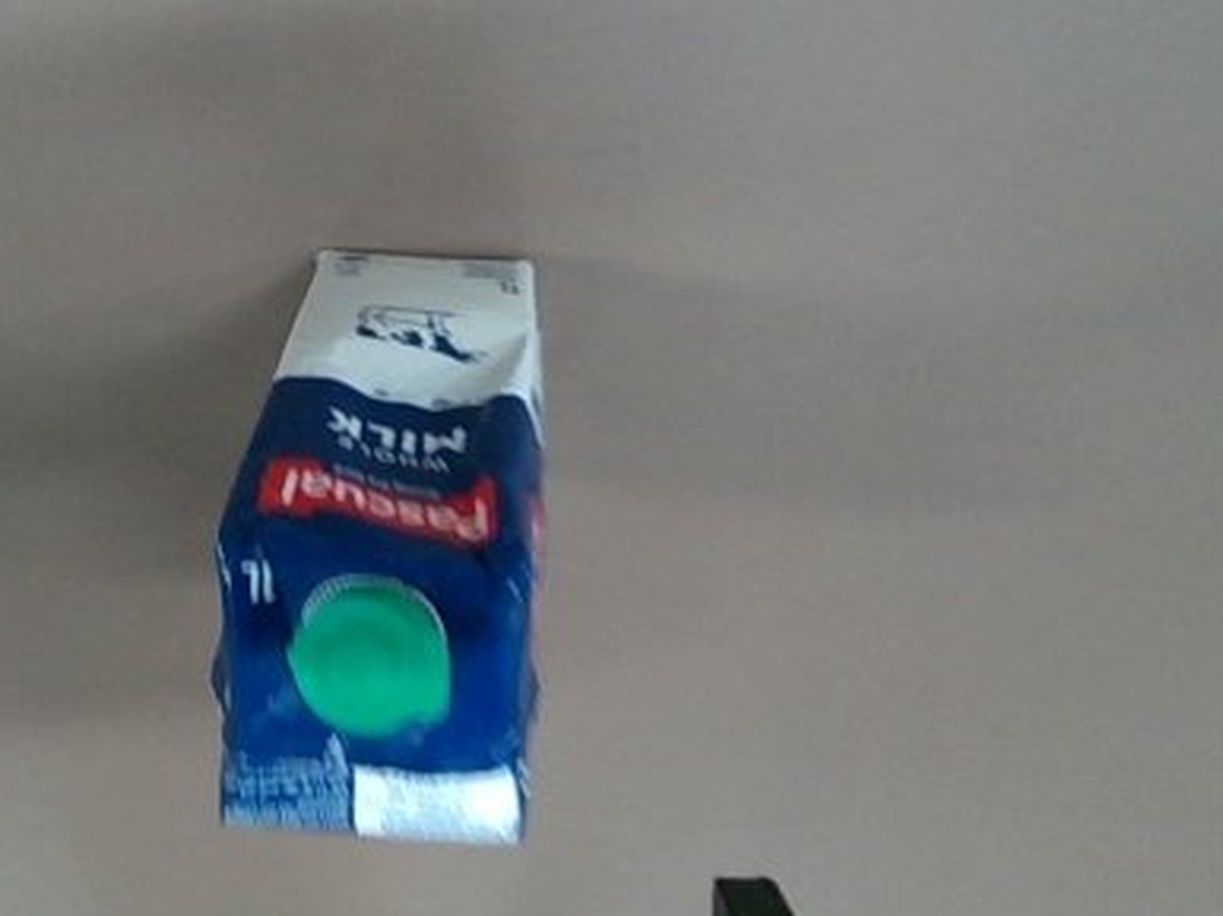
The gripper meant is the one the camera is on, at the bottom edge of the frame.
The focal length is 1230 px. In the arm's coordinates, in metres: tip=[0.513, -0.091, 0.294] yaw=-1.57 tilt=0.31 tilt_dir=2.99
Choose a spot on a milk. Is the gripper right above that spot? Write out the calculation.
Milk: at (378, 610)
Where the gripper would land: (415, 408)
Error right in the picture ≈ -0.004 m
Error up in the picture ≈ -0.014 m
Picture right, in the arm's axes = (cos(yaw), sin(yaw)) = (cos(-1.57), sin(-1.57)) = (0.001, -1.000)
Picture up, in the arm's axes = (-sin(yaw), cos(yaw)) = (1.000, 0.001)
Move = error right * picture right + error up * picture up = -0.004 * (0.001, -1.000) + (-0.014) * (1.000, 0.001) = (-0.014, 0.004) m
Target = tip + move = (0.513, -0.091) + (-0.014, 0.004) = (0.499, -0.087) m
Length of the move = sqrt((-0.014)^2 + 0.004^2) = 0.015 m
Lined up (within 0.02 m)? 0.015 < 0.02, so yes
